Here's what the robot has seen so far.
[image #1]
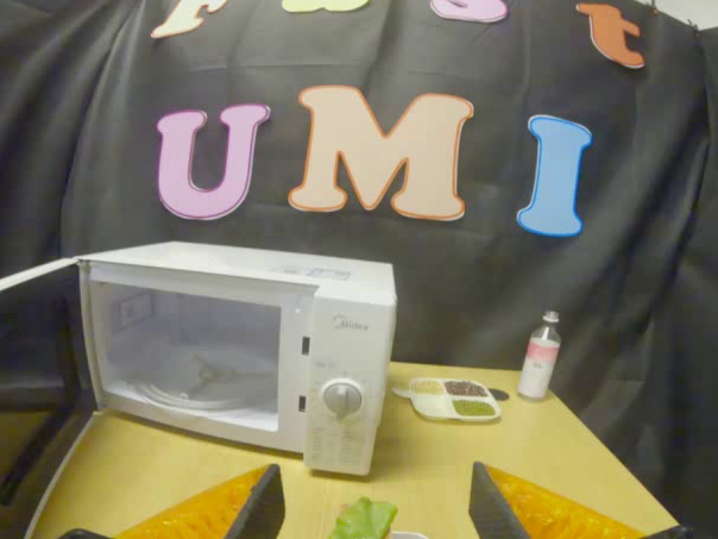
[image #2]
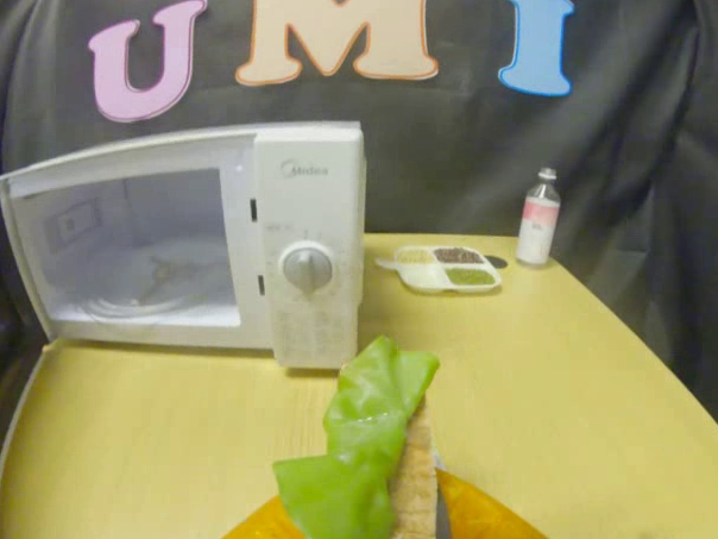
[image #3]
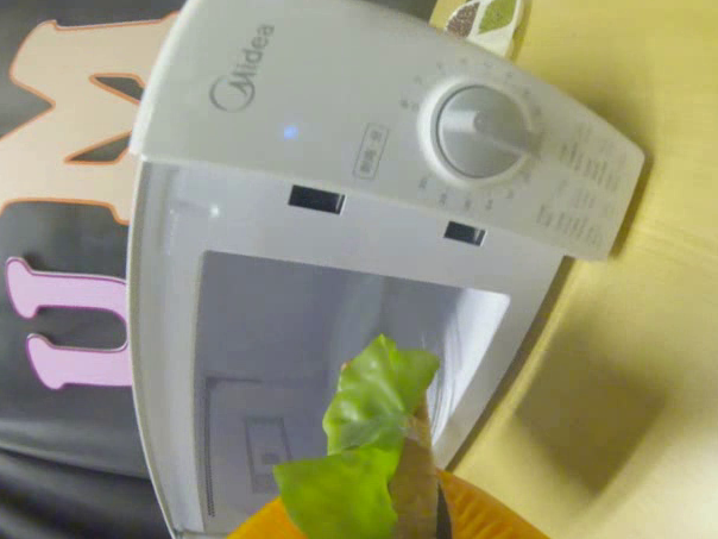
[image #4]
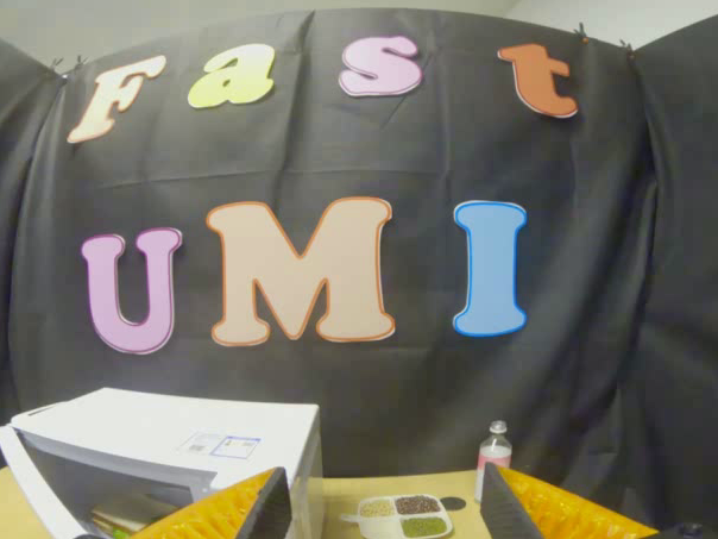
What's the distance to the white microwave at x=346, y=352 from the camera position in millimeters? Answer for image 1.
~370 millimeters
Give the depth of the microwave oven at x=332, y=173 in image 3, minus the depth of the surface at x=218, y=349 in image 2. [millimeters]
-281 millimeters
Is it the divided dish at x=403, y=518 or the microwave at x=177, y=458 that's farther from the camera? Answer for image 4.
the divided dish
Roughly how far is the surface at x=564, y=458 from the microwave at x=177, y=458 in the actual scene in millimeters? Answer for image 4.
~843 millimeters
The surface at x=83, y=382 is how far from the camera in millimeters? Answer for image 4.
~694 millimeters
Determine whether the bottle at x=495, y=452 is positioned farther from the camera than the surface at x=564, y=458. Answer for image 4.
nope
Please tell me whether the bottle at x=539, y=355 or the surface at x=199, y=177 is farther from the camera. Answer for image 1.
the surface at x=199, y=177
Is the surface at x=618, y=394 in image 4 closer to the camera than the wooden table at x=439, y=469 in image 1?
nope
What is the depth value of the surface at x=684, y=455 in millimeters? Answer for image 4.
~496 millimeters
